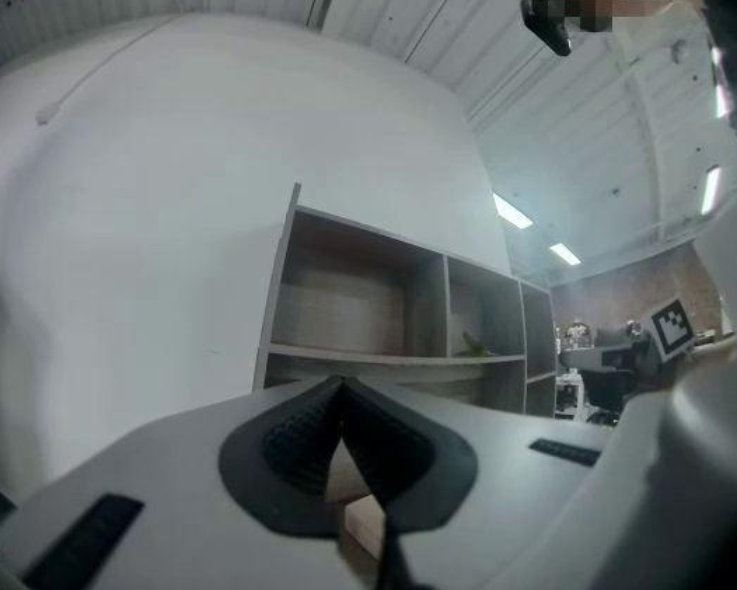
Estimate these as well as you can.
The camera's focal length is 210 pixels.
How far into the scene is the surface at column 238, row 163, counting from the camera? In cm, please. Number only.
39.4
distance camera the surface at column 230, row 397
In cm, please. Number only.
31.8
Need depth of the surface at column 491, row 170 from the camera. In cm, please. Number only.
198.2
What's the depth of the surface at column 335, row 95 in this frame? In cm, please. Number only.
59.2
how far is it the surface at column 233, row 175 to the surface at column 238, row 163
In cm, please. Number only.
4.3
